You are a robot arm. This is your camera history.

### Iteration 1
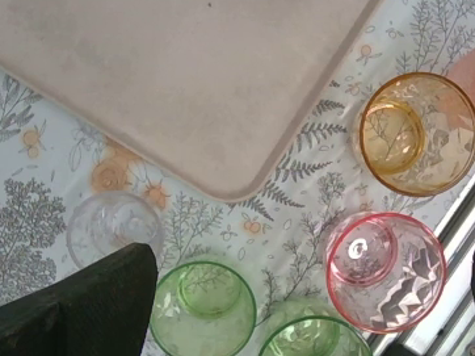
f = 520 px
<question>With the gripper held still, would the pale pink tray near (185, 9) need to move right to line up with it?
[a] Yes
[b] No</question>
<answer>[a]</answer>

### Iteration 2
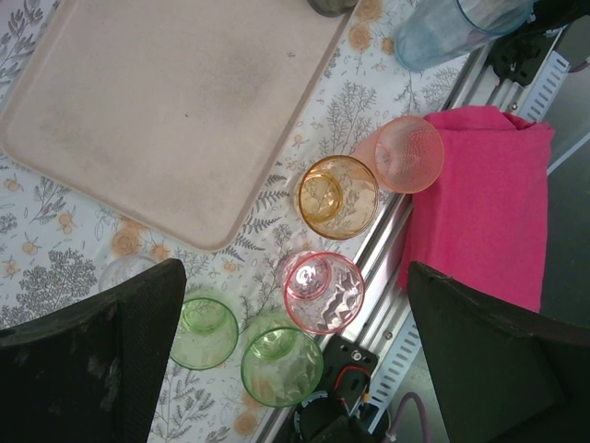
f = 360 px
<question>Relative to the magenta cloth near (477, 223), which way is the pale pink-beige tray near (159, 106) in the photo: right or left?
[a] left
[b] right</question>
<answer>[a]</answer>
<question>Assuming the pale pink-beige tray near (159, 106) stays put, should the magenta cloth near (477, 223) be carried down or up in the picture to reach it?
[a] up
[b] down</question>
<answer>[a]</answer>
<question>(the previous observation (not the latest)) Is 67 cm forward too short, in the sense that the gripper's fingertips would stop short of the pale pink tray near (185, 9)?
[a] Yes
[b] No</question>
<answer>[b]</answer>
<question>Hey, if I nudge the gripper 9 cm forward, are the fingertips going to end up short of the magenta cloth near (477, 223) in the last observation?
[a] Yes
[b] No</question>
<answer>[a]</answer>
